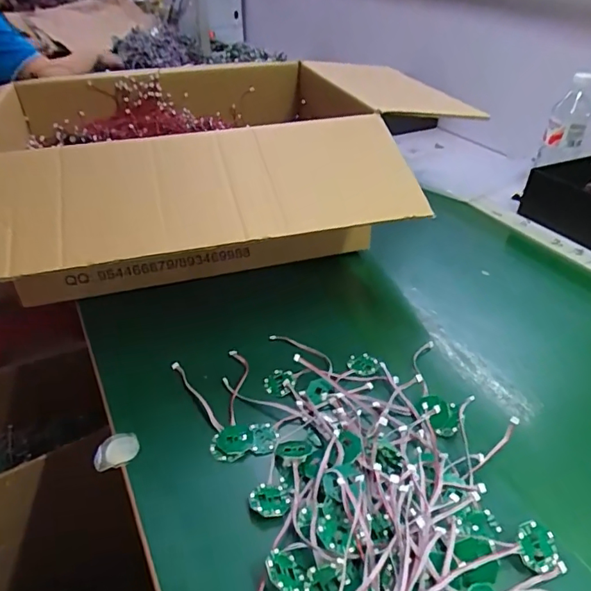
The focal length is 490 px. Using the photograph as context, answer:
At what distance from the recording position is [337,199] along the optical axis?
0.540m

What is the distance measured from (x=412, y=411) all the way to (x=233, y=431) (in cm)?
18.3

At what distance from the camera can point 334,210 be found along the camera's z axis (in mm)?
530

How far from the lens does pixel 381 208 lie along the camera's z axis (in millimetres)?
535

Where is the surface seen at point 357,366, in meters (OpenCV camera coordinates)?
(0.070, 0.080, 0.555)

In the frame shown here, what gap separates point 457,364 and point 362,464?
206mm

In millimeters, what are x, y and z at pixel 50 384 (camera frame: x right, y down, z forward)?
(-543, 197, 1087)

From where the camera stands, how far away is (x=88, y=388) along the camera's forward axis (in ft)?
3.570

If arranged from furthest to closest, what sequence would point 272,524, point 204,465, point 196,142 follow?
point 196,142, point 204,465, point 272,524

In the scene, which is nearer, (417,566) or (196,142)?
(417,566)

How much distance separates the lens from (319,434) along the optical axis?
48.6 centimetres

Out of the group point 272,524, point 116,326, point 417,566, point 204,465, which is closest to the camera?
point 417,566

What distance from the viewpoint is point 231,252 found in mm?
687

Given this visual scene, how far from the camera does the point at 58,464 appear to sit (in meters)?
0.763

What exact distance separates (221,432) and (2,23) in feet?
5.270

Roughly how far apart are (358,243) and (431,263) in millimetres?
130

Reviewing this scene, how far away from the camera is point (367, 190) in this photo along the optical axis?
1.789ft

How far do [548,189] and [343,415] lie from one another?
2.124ft

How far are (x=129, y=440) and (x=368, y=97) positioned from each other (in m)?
0.918

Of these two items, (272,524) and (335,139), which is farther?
(335,139)

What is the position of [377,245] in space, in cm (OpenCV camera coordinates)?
(12.9, -7.8, 77.1)

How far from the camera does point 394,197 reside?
1.750ft

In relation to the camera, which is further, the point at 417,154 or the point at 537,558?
the point at 417,154
